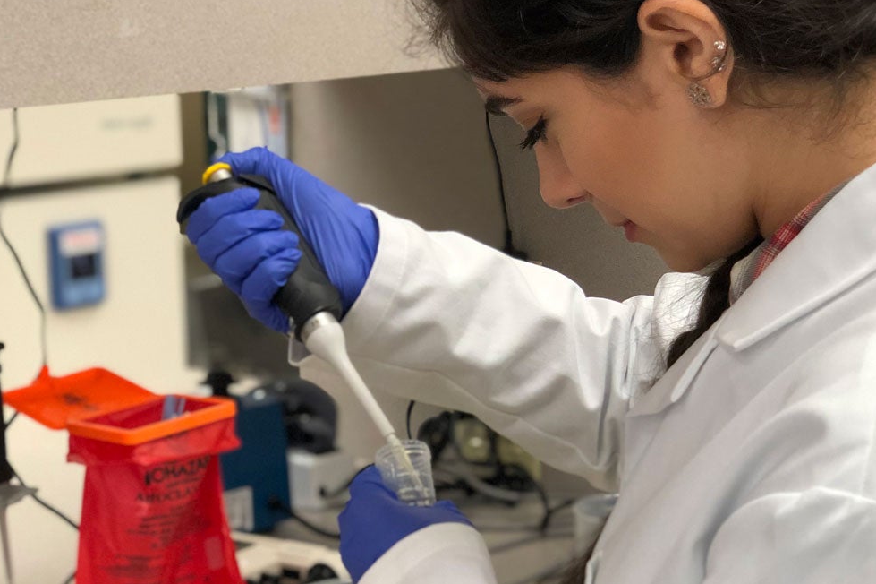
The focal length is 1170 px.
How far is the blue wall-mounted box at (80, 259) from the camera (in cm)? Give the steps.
Edges: (74, 222), (80, 308)
True span ~ 17.1 cm
Span in pixels = sqrt((80 - 74)**2 + (308 - 222)**2) = 86 px
Distance = focal length * true span / span in pixels = 1170 * 17.1 / 86 = 232.6 cm
